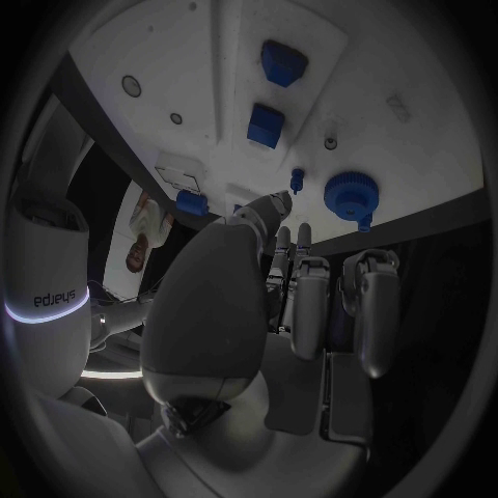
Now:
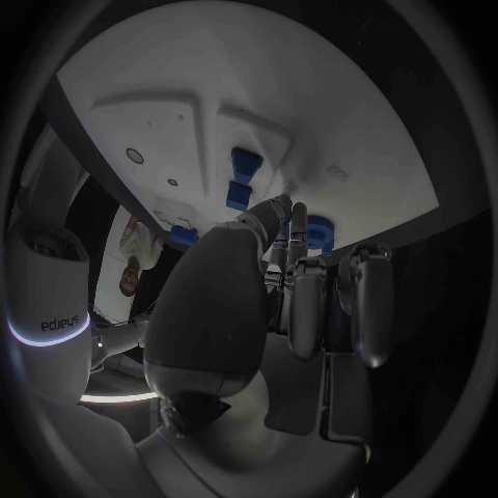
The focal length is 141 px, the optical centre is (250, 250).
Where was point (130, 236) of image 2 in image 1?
[139, 213]
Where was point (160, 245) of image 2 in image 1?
[169, 222]
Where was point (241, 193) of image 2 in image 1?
[268, 122]
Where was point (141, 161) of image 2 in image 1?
[139, 92]
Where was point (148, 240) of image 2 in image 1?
[158, 217]
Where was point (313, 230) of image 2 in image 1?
[356, 192]
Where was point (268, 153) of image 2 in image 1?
[315, 52]
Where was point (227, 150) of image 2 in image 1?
[256, 48]
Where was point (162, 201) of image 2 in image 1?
[165, 155]
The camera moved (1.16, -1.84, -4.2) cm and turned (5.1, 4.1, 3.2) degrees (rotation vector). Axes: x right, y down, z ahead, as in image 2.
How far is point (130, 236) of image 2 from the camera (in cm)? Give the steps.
In image 1: (139, 213)
Lens distortion: too large to triangulate
Estimated depth ≈ 107.0 cm
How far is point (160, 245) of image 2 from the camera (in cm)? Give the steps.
In image 1: (169, 222)
Lens distortion: too large to triangulate
Estimated depth ≈ 115.1 cm
